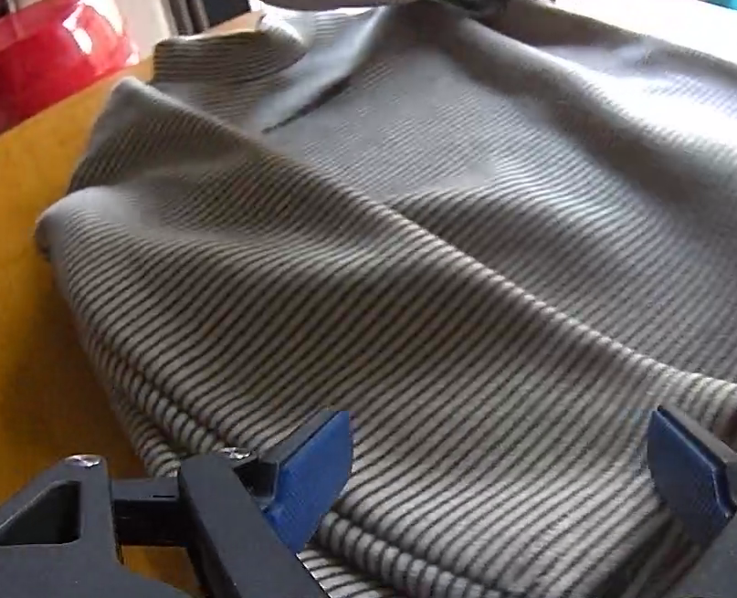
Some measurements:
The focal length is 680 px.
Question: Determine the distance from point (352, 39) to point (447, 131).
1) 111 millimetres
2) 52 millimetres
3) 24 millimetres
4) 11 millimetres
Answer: 1

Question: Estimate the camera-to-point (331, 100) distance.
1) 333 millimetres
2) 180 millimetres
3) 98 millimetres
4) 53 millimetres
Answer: 1

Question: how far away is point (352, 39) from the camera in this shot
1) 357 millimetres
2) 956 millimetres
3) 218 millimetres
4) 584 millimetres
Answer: 1

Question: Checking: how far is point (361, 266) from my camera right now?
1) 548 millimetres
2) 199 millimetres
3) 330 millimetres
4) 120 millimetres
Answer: 2

